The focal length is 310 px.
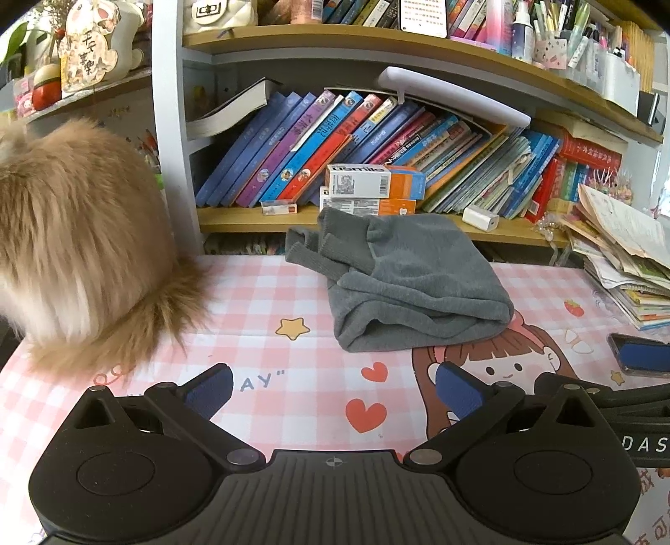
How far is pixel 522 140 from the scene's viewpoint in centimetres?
44.0

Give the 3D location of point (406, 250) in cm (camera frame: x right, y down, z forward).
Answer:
(7.9, -4.3, 34.5)

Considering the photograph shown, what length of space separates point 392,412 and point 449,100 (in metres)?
0.393

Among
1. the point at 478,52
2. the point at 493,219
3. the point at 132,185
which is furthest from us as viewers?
the point at 493,219

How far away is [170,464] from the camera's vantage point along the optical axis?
0.052 metres

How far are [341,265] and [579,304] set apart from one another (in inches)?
15.12

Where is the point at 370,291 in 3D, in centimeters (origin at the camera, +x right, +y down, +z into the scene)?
(3.1, 0.2, 27.4)

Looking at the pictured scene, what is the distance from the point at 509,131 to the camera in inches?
16.97

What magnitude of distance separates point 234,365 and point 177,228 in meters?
0.257

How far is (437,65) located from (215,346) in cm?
52.3

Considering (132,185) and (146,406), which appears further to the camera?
(132,185)

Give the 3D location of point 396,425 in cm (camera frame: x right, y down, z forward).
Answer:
(4.9, 11.0, 23.6)

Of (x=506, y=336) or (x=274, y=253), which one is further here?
(x=274, y=253)

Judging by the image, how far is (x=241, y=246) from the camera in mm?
513

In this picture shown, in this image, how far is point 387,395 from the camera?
0.262 meters

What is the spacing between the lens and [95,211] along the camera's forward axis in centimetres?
22.8

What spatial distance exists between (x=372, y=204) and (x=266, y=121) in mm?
210

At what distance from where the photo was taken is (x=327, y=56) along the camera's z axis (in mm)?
396

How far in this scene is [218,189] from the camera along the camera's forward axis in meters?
0.480

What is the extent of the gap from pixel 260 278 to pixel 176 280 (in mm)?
110

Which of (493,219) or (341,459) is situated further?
(493,219)

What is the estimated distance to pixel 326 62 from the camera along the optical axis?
453 millimetres

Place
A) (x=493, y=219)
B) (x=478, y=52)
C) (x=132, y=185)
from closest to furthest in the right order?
(x=132, y=185)
(x=478, y=52)
(x=493, y=219)
